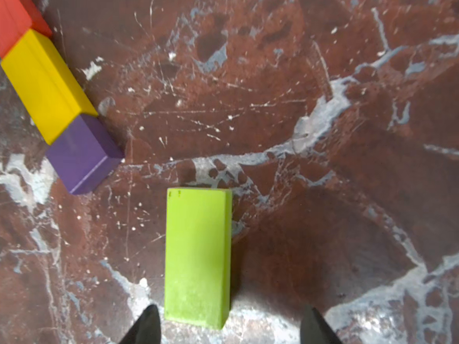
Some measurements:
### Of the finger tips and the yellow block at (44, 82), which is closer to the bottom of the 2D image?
the finger tips

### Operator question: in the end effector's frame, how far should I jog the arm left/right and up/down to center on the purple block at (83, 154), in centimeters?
7.9 to the left and 3.1 up

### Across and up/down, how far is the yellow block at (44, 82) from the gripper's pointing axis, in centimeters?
10.5 to the left and 6.2 up

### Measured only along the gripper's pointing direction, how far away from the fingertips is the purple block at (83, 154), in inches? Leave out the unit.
2.5

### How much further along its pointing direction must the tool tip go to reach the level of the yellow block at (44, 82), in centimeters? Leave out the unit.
8.8

